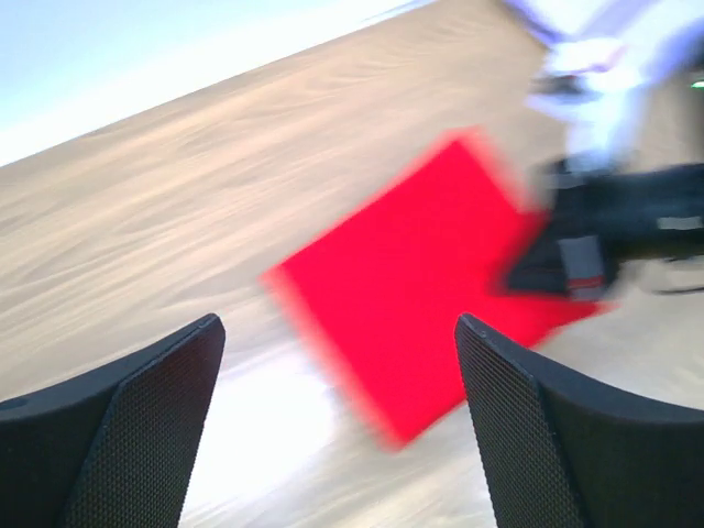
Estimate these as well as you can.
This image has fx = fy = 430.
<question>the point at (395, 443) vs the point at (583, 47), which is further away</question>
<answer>point at (395, 443)</answer>
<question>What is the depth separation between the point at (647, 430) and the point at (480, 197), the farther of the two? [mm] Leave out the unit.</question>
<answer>345</answer>
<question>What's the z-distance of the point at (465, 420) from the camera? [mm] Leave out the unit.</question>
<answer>389</answer>
